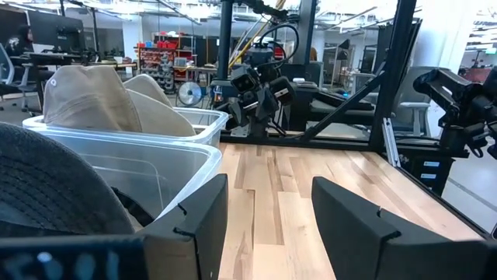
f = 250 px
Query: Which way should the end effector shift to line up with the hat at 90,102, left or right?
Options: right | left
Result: left
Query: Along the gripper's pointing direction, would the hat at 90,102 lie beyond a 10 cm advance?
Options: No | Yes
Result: Yes
